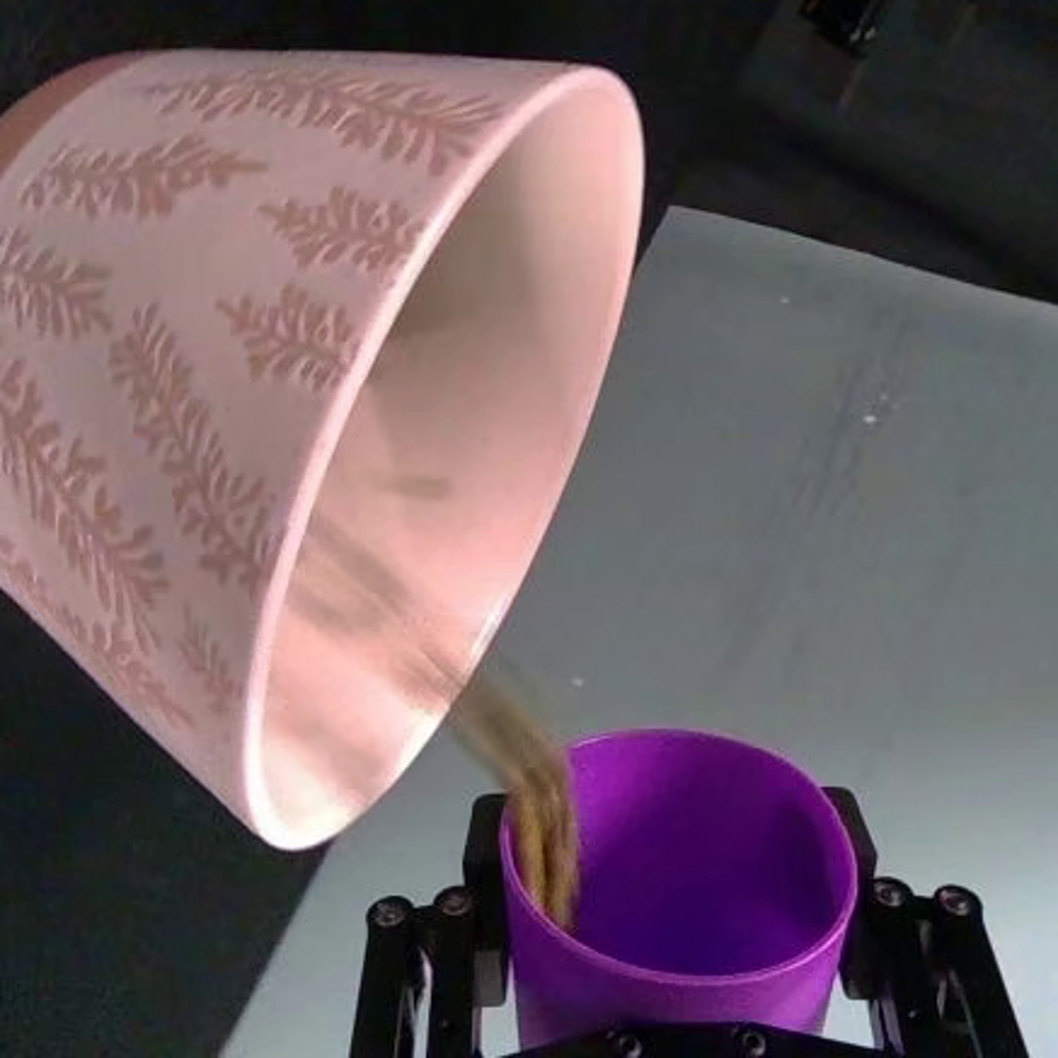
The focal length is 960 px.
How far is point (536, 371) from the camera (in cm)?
21.9
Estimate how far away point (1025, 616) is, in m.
0.778
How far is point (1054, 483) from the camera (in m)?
0.825
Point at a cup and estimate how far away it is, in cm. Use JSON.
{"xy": [255, 325], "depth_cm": 10.6}
